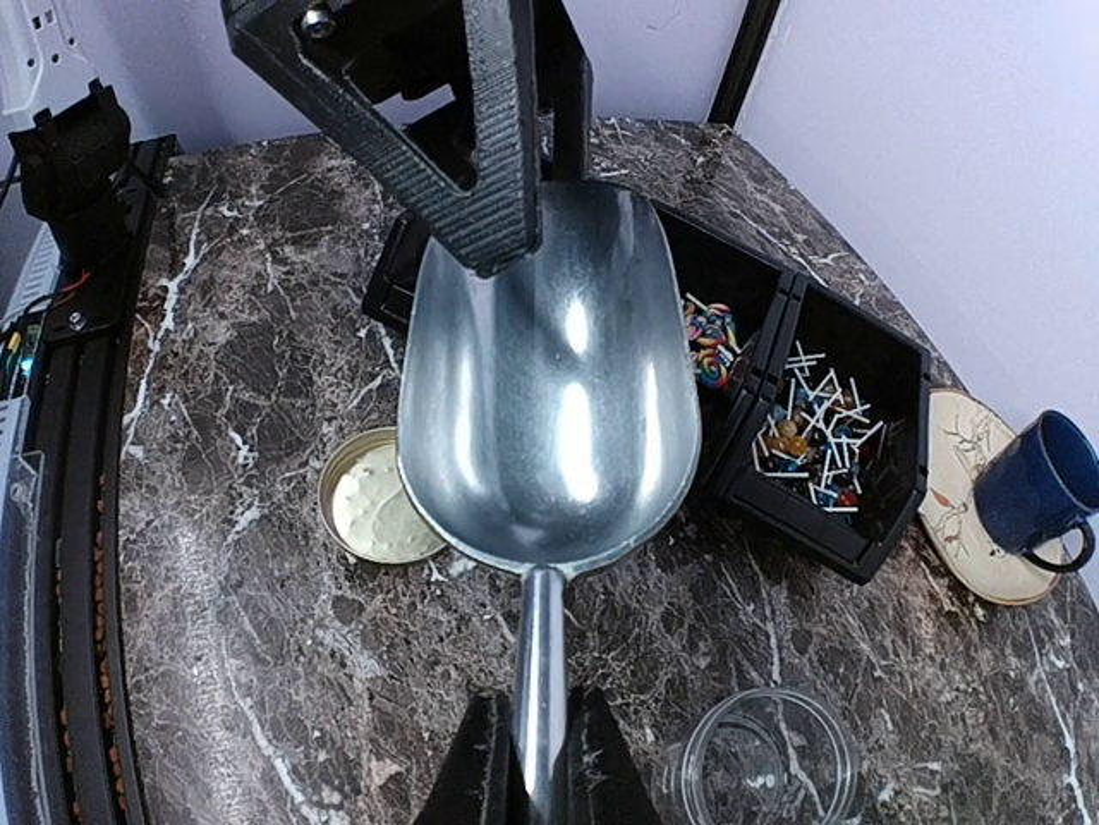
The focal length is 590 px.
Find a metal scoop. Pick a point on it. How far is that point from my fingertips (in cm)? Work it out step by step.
Where the fingertips would meet: pixel (535, 711), depth ≈ 9.4 cm
Metal scoop: pixel (552, 430), depth ≈ 12.8 cm
Forward = object depth - fingertip depth = 12.8 - 9.4 = 3.4 cm
Right of the fingertips ≈ 0.4 cm
Down from the fingertips ≈ -4.8 cm
Distance = √(forward² + right² + down²) = √(3.4² + 0.4² + (-4.8)²) = 5.9 cm
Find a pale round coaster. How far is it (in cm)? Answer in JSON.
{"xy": [971, 433], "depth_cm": 42.1}
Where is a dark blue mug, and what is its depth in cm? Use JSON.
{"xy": [1036, 494], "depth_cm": 31.2}
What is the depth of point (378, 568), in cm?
29.8
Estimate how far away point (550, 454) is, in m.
0.126
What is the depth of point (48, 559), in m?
0.254
